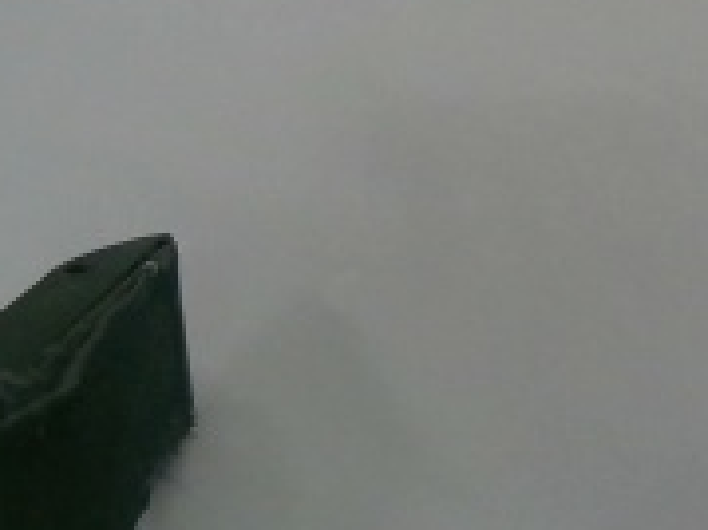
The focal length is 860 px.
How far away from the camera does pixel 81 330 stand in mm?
77

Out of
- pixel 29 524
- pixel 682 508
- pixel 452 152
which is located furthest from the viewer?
pixel 452 152

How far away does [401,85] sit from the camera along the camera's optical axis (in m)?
0.135

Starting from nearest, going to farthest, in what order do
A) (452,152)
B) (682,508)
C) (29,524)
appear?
1. (29,524)
2. (682,508)
3. (452,152)

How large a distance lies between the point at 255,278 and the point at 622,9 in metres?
0.077

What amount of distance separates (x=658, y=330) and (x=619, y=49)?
0.172 feet

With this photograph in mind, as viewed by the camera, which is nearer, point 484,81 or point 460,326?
point 460,326

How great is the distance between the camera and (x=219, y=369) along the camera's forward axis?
10.8cm

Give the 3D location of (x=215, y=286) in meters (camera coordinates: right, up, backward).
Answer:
(-0.018, -0.003, -0.118)

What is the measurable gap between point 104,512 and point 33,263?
0.179 ft

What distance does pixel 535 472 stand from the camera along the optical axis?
0.097 m

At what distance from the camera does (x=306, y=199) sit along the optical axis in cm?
12.4

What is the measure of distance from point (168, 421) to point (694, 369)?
0.199 feet

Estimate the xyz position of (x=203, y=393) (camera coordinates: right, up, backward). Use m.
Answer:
(-0.016, -0.014, -0.102)

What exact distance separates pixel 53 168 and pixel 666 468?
0.312ft

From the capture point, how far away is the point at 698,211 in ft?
0.374

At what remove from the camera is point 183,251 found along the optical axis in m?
0.122

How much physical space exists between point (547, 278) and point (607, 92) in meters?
0.036

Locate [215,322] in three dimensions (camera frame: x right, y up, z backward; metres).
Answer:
(-0.017, -0.007, -0.115)

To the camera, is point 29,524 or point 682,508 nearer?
point 29,524

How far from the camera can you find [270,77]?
13.9 cm

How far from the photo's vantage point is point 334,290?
0.375 feet

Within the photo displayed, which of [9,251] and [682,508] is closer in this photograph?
[682,508]
